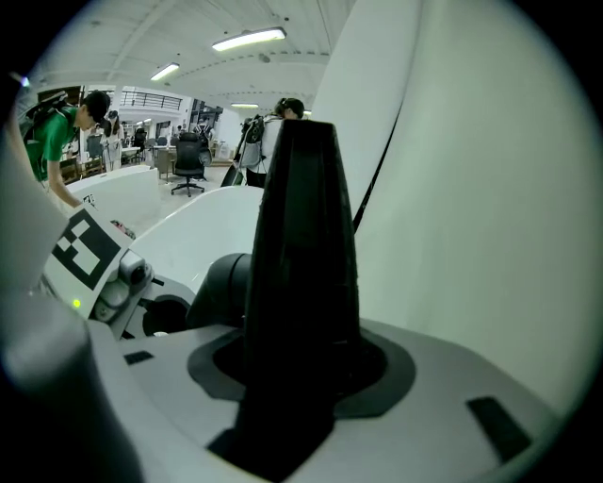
Q1. Estimate the camera's range to the point at (187, 192). Use cm. No need to be exact.
A1. 201

Q2. Can you tell how much farther the camera is from the point at (239, 226) than from the point at (345, 151), in cm? No need to be exact.
A2. 71

Q3. Judge whether the black floor nozzle at (303, 254) lies more than 5 cm away from the camera. Reply YES or NO.
A3. YES

Q4. From where this photo was taken, how far away is the point at (199, 176), in cm? No need to be exact.
A4. 218

Q5. From where this photo was taken, how far away is the point at (340, 128), in cm? No need to be exact.
A5. 28

Q6. Who's closer to the camera, the point at (223, 253) or the point at (359, 203)?
A6. point at (359, 203)

